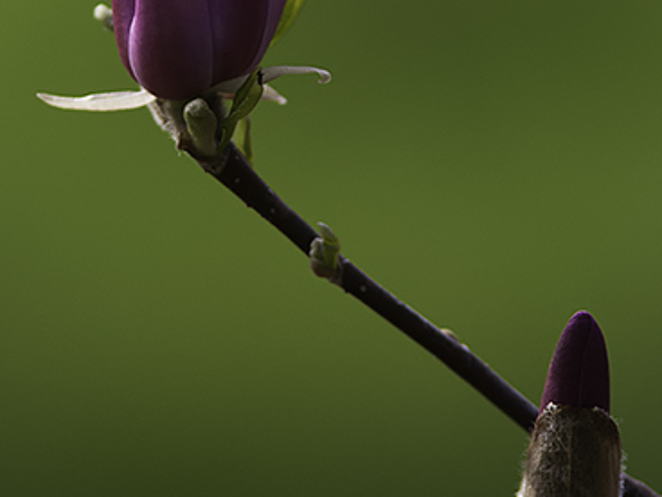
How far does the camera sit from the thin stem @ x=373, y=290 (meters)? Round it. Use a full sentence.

The thin stem @ x=373, y=290 appears at a camera distance of 0.28 metres.

